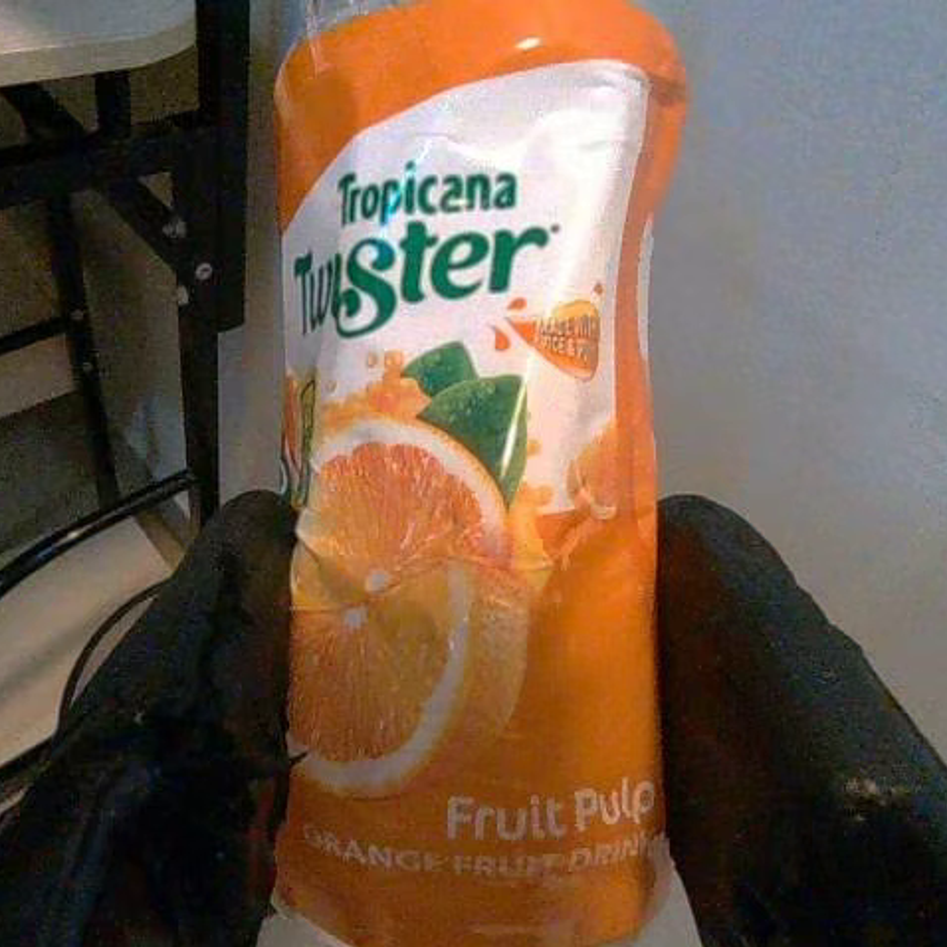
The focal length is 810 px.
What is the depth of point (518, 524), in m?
0.075
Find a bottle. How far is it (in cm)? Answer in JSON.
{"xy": [476, 149], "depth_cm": 7.7}
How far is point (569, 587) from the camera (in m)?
0.075
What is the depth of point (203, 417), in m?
0.582
